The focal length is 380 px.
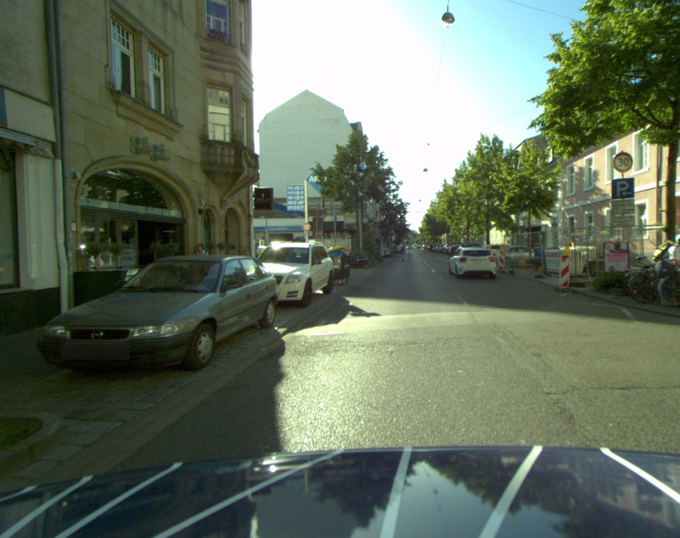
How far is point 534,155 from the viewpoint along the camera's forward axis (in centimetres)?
2037

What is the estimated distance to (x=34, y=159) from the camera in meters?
8.11

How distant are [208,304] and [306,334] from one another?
2.76 m

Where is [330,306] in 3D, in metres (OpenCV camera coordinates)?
(-0.15, 1.08, 11.48)

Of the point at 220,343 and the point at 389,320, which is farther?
the point at 389,320

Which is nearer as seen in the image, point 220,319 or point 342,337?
point 220,319

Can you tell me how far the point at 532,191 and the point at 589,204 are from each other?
6.44 meters

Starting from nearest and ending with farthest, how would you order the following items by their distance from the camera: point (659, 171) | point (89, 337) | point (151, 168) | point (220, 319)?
1. point (89, 337)
2. point (220, 319)
3. point (151, 168)
4. point (659, 171)

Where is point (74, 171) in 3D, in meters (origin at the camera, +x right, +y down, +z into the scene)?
(-5.37, -2.05, 9.12)

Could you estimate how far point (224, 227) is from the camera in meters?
15.7

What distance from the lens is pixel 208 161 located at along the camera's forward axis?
46.2 feet

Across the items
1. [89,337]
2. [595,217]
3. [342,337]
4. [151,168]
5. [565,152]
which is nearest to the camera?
[89,337]

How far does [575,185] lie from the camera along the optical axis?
86.2ft

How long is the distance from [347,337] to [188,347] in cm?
301

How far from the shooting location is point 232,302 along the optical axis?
618 cm

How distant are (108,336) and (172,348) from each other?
24.4 inches

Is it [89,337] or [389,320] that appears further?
[389,320]

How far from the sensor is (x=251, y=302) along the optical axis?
6.80m

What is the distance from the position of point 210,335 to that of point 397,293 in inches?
335

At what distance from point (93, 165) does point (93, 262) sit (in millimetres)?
2228

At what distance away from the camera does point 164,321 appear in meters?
5.02

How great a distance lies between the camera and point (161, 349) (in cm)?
473

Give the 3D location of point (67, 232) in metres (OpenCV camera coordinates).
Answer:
(-5.33, -0.76, 8.90)
